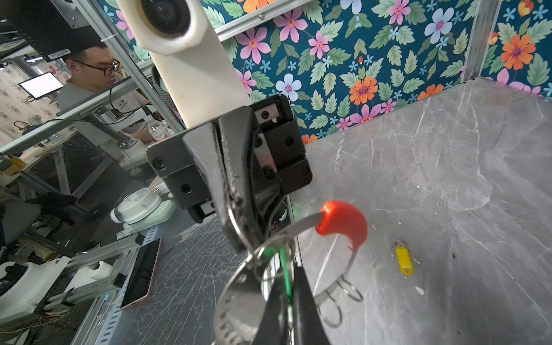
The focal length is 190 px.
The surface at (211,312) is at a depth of 40 centimetres.
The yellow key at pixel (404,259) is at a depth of 36 centimetres.
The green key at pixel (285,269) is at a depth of 8 centimetres.
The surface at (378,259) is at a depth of 38 centimetres.
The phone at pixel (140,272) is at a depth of 53 centimetres.
